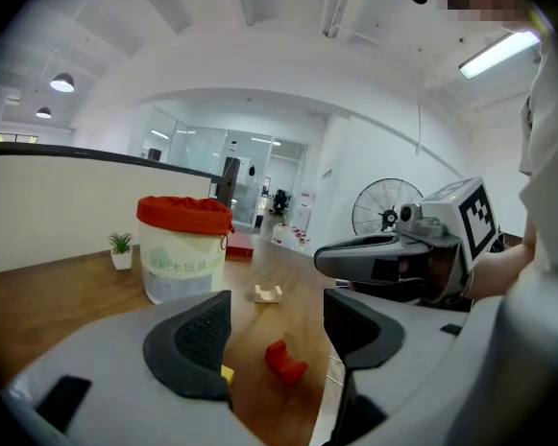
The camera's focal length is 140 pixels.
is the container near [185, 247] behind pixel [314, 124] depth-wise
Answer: Nope
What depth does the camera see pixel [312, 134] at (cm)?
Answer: 311.1 centimeters
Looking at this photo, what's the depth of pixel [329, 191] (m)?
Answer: 1.807 meters
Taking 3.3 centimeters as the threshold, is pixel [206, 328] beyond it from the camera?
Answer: Yep
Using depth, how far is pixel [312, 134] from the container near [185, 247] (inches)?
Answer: 147.7 inches
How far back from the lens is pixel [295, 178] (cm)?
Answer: 402.7 centimeters
